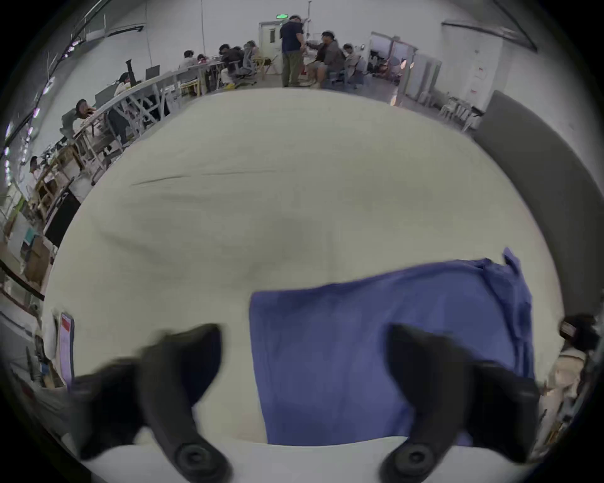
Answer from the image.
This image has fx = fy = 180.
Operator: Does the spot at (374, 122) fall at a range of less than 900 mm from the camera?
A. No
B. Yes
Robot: B.
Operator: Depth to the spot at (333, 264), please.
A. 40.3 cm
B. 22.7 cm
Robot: B.
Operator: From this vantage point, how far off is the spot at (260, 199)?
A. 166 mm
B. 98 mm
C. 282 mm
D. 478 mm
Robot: C.
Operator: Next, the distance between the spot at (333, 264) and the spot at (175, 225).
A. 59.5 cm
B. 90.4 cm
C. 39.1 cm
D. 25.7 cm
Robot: D.
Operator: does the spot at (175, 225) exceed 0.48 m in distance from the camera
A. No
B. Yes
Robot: A.
